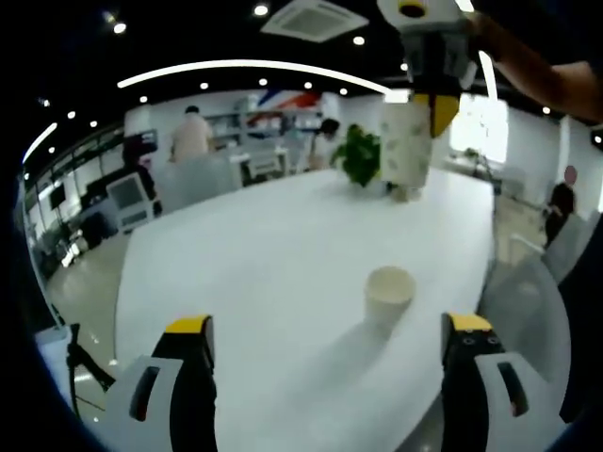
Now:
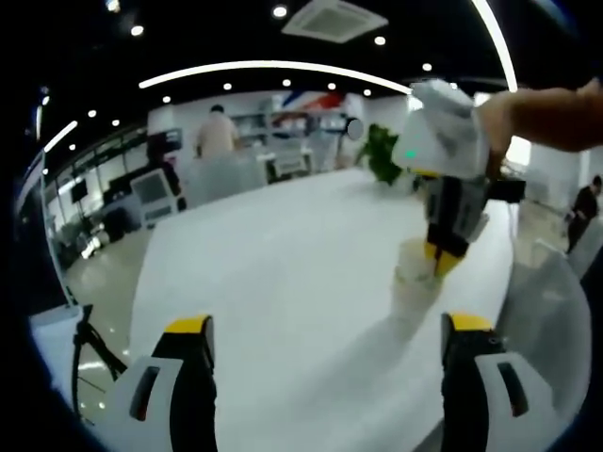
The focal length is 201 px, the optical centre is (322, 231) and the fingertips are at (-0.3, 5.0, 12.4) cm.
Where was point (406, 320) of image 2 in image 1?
[387, 318]
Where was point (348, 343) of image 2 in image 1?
[331, 342]
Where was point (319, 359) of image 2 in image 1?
[305, 359]
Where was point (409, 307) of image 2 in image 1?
[389, 306]
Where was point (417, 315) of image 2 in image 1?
[398, 313]
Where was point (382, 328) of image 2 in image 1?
[365, 325]
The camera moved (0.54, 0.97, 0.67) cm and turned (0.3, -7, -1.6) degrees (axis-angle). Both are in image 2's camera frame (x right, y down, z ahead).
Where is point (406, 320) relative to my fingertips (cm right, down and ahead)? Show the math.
In image 1: (387, 318)
Lens distortion: too large to triangulate
Depth by eye ≈ 26.3 cm
Right of the camera ≈ 12.7 cm
Down from the camera ≈ 13.4 cm
From the fingertips = (right, down, depth) - fingertips = (12.7, 13.4, 26.3) - (-0.3, 5.0, 12.4) = (13.0, 8.4, 13.9) cm
Would the fingertips close on that exact spot? no
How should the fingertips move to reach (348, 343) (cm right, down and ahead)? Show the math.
In image 1: (331, 342)
Lens distortion: too large to triangulate
Depth by eye ≈ 26.9 cm
Right of the camera ≈ 3.9 cm
Down from the camera ≈ 16.8 cm
From the fingertips = (right, down, depth) - fingertips = (3.9, 16.8, 26.9) - (-0.3, 5.0, 12.4) = (4.2, 11.8, 14.5) cm
Would the fingertips close on that exact spot? no
